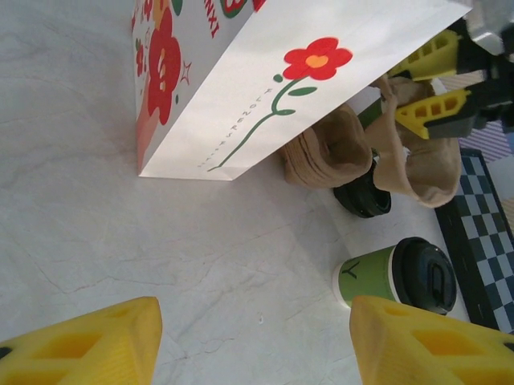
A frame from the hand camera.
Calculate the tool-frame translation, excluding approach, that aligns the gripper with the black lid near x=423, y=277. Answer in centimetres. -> Right: 17.0 cm, down: 13.9 cm.
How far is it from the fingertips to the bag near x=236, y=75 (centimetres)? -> 14.4 cm.
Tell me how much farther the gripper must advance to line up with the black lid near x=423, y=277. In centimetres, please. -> 17.5 cm.
